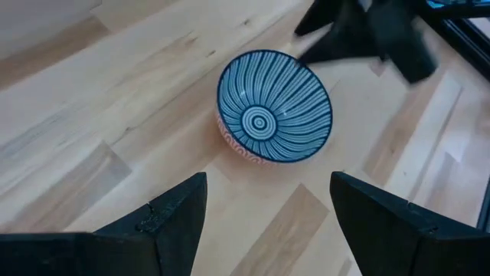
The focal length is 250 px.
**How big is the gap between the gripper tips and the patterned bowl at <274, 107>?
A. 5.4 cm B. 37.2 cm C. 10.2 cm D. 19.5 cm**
D

